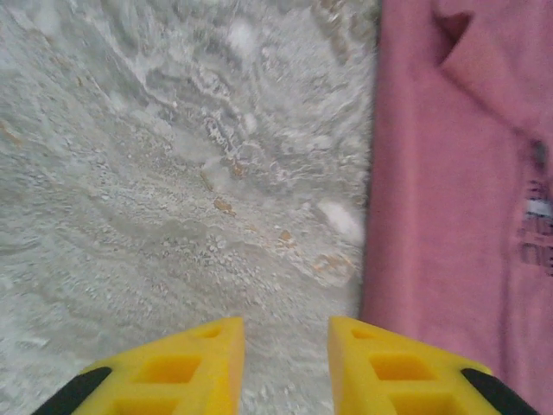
The maroon cloth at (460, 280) sits on which side of the fingers, left or right? -> right
What distance is the maroon cloth from the camera at, in millimeters? A rough figure will do. -> 193
